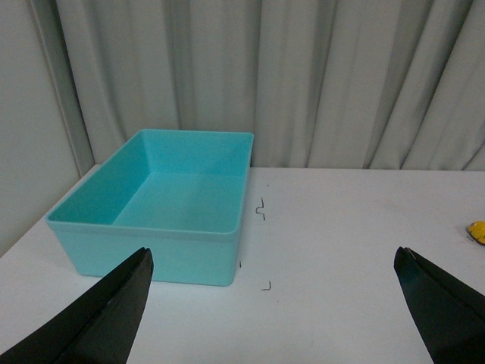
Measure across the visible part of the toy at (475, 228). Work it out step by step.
True size ~ 3.3 cm
Endpoints: (475, 221), (475, 241)
Apparent size = 241 - 221 = 20 px
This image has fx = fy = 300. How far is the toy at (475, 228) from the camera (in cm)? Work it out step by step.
Depth = focal length * true size / apparent size = 300 * 3.3 / 20 = 49.5 cm
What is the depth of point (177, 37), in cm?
54.7
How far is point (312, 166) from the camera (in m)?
0.672
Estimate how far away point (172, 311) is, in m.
0.375
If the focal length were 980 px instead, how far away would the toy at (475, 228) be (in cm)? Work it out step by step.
Depth = focal length * true size / apparent size = 980 * 3.3 / 20 = 161.7 cm
